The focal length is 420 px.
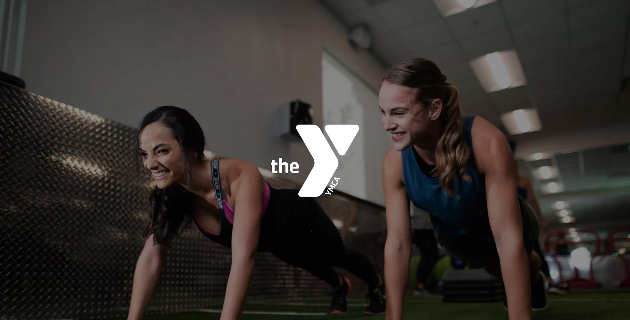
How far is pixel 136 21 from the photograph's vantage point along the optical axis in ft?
6.62

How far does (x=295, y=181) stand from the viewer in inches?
85.5

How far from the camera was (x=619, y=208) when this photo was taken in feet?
36.6

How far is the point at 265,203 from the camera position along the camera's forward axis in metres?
1.25

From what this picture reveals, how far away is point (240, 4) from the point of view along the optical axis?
2.69 meters

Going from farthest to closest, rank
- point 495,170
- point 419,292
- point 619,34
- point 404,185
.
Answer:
1. point 619,34
2. point 419,292
3. point 404,185
4. point 495,170

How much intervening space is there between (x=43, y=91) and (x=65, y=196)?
0.47m

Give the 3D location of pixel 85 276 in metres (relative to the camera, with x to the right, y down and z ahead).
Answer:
(-0.78, 0.40, 1.42)

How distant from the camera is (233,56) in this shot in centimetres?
259

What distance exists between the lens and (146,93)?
2.01 m

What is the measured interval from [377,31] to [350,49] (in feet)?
0.96

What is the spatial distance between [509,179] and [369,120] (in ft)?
5.33

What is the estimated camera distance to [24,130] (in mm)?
1304

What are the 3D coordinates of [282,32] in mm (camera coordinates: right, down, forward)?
(-230, -910, 2973)

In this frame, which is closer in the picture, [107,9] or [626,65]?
[107,9]

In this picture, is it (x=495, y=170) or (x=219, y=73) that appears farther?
(x=219, y=73)

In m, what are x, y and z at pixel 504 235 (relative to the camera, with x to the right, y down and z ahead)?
(0.38, 0.15, 0.84)

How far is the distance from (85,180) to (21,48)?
0.57 meters

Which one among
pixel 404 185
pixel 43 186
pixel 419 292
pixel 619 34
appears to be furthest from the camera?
pixel 619 34

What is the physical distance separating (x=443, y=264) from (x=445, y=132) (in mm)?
3216

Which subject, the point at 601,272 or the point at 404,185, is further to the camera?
the point at 601,272

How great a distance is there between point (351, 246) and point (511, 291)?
6.02 ft

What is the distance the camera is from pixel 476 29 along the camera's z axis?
362 cm
